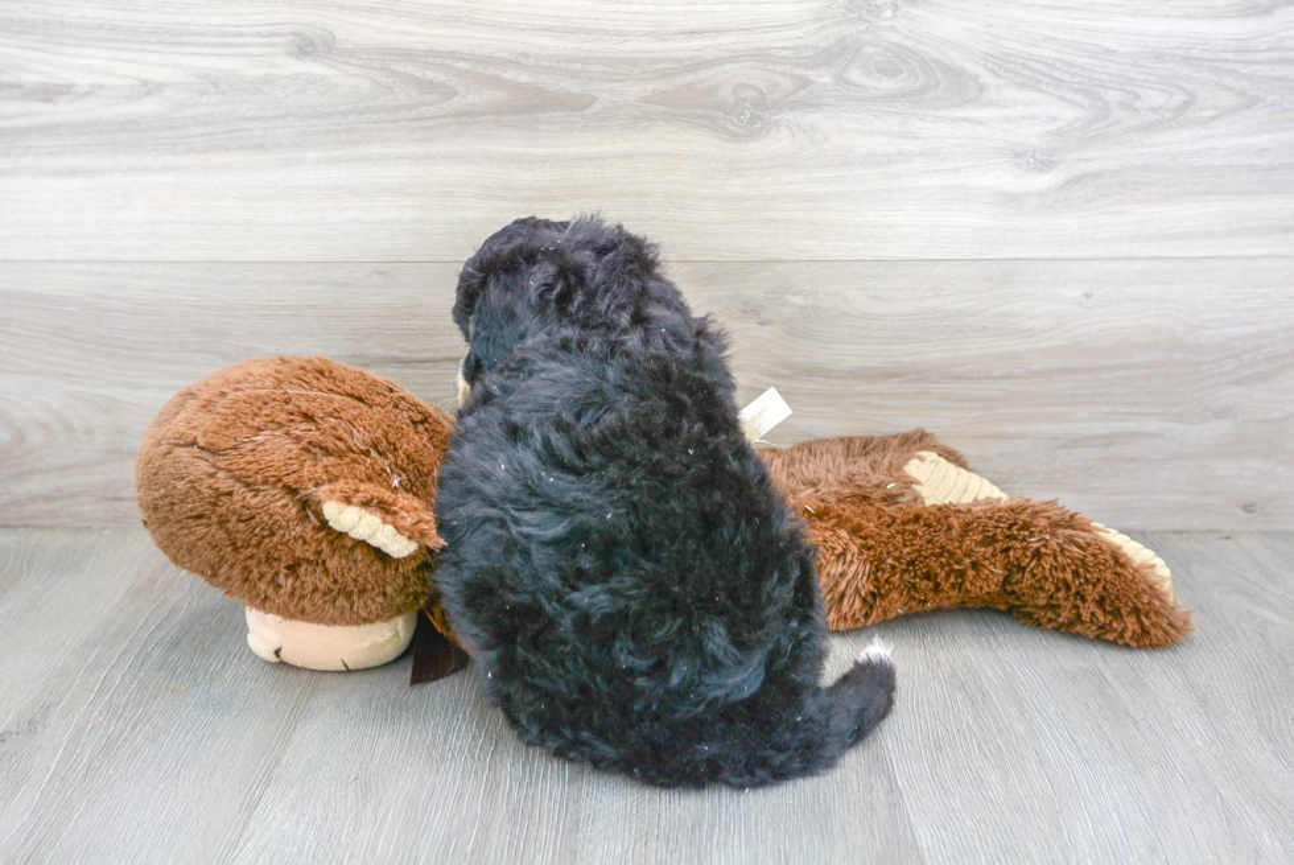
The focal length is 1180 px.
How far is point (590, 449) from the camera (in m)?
0.54
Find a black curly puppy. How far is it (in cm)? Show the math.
Position in the image: (629, 528)
Endpoints: (502, 231), (740, 786)
Size in pixels = √((740 − 502)² + (786 − 231)²) = 604 px
Actual size ≈ 27.5 cm
Distance = focal length × actual size / size in pixels = 1180 × 27.5 / 604 = 53.7 cm
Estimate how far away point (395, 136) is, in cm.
71.1
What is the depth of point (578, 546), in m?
0.53
